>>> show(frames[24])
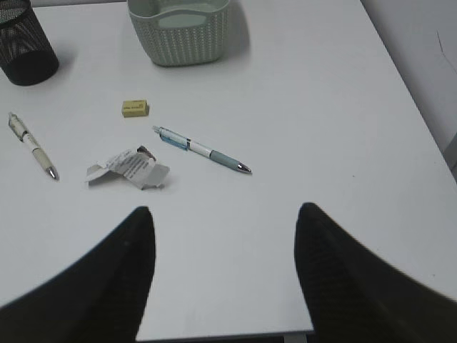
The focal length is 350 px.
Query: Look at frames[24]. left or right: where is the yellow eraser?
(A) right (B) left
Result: (B)
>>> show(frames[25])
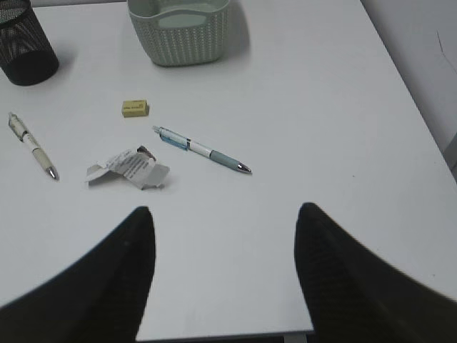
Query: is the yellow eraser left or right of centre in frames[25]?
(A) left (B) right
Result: (A)
